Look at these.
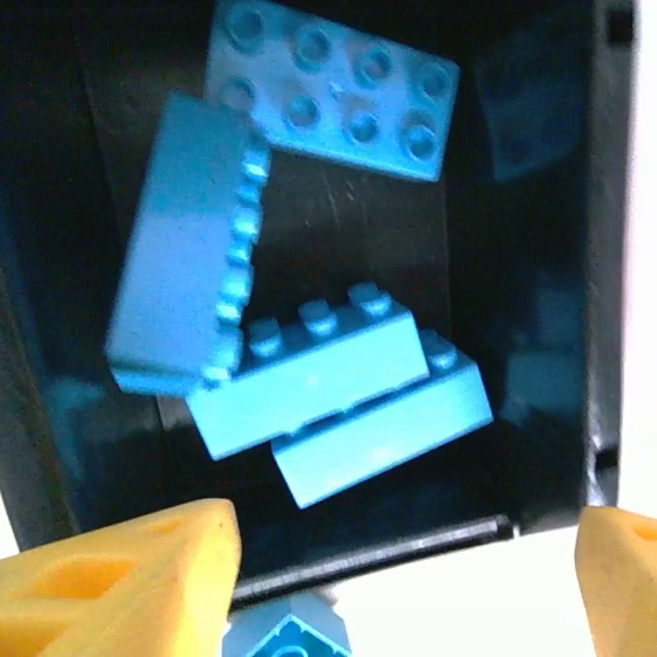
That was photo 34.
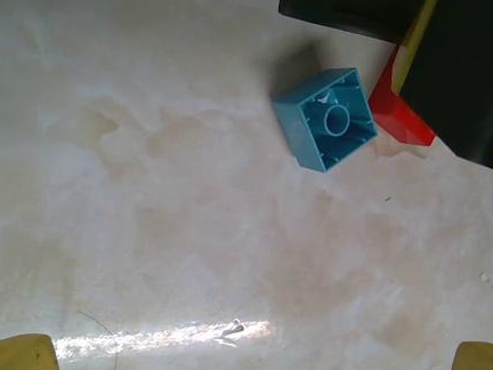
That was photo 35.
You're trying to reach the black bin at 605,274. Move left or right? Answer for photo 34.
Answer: Right
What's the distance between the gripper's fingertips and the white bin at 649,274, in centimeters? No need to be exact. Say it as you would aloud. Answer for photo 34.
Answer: Seven centimetres
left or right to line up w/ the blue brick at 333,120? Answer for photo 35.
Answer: Right
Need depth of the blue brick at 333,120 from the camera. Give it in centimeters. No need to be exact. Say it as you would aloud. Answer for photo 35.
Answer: Nineteen centimetres
